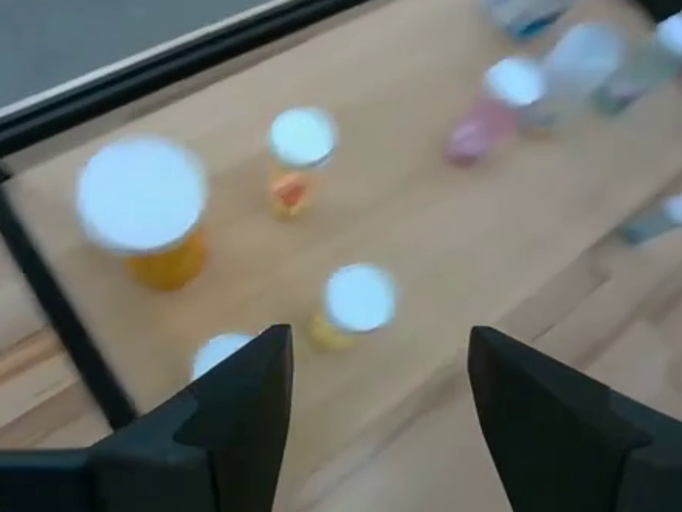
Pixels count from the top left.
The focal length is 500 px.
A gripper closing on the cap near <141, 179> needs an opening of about 4 centimeters.
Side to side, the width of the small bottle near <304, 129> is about 2 centimeters.
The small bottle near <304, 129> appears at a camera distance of 21 centimeters.
